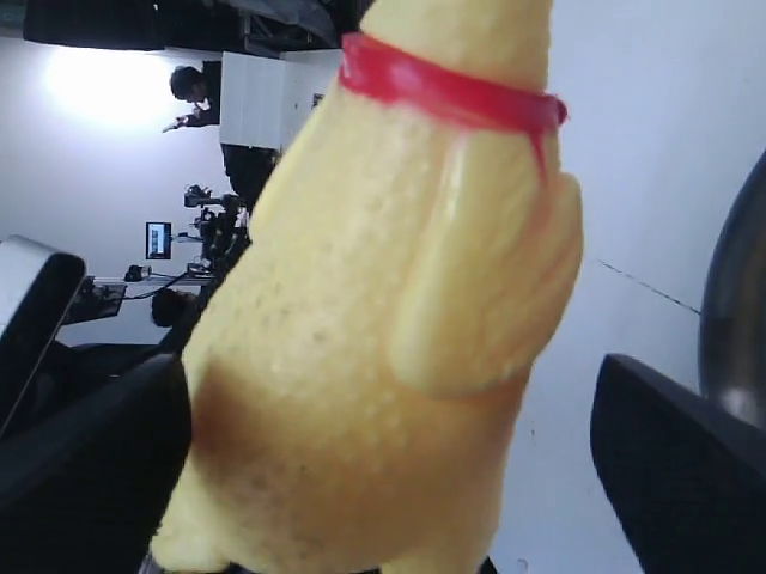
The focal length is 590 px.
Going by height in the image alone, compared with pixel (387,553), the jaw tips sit higher.
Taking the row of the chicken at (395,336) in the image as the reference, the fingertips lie below it.
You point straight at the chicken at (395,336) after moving 0.000 m to the right and 0.030 m up.
